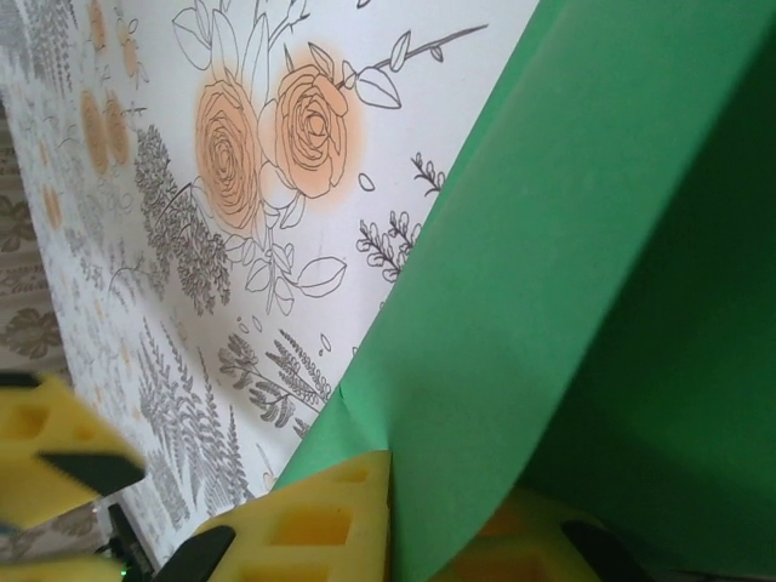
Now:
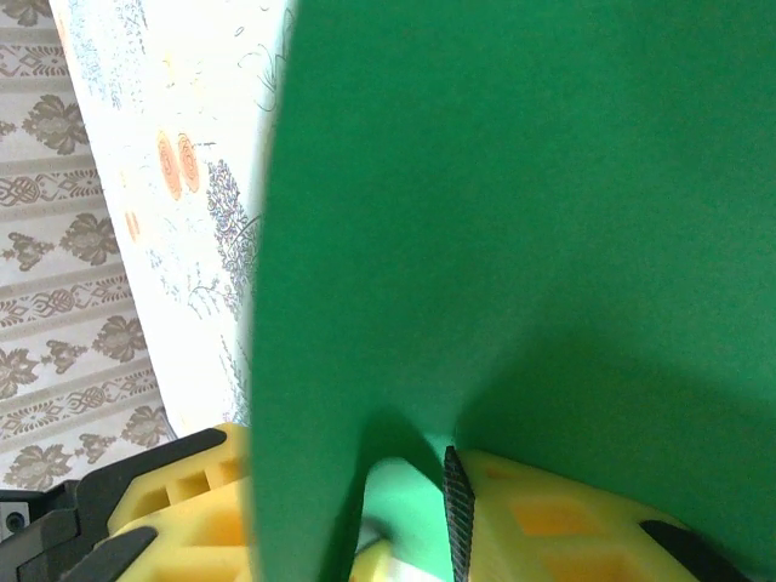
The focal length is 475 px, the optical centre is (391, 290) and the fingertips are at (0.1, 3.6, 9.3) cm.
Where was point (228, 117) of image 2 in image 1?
[161, 78]
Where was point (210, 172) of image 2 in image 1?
[139, 141]
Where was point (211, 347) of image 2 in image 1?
[133, 332]
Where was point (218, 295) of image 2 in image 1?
[143, 274]
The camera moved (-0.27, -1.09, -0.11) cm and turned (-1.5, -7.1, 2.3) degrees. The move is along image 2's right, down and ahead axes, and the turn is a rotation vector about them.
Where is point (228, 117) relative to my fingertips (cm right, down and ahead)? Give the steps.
Same point in image 1: (161, 78)
Lens distortion: small
Without the rotation = (161, 78) rotated by (1.5, 7.1, -2.3) degrees = (220, 82)
Shift in y = 82 - 117 = -35 px
Pixels from centre = 82 - 290 = -208 px
Depth = (focal length * move down - pixels from centre * move ahead) / shift = (475 * (-1.09) - (-208) * (-0.11)) / (-35) = (-517.75 - 22.88) / (-35) = -540.63 / (-35) = 15.4 cm
Right of the camera = (x - centre x) * depth / focal length = (228 - 391) * 15.4 / 475 = -5.3 cm
Down from the camera = (y - centre y) * depth / focal length = (117 - 290) * 15.4 / 475 = -5.6 cm
Offset = (right, down, depth) - fingertips = (-5.3, -5.6, 15.4) - (0.1, 3.6, 9.3) = (-5.4, -9.2, 6.1) cm
Between the fingers? no
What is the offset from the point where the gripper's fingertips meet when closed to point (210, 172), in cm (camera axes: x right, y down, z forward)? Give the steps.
Same point in image 1: (139, 141)
Lens distortion: small
Without the rotation = (139, 141) rotated by (1.5, 7.1, -2.3) degrees = (203, 145)
Shift in y = 145 - 172 = -27 px
Pixels from centre = 145 - 290 = -145 px
Depth = (focal length * move down - pixels from centre * move ahead) / shift = (475 * (-1.09) - (-145) * (-0.11)) / (-27) = (-517.75 - 15.95) / (-27) = -533.7 / (-27) = 19.8 cm
Right of the camera = (x - centre x) * depth / focal length = (210 - 391) * 19.8 / 475 = -7.5 cm
Down from the camera = (y - centre y) * depth / focal length = (172 - 290) * 19.8 / 475 = -4.9 cm
Offset = (right, down, depth) - fingertips = (-7.5, -4.9, 19.8) - (0.1, 3.6, 9.3) = (-7.6, -8.5, 10.5) cm
Between the fingers? no
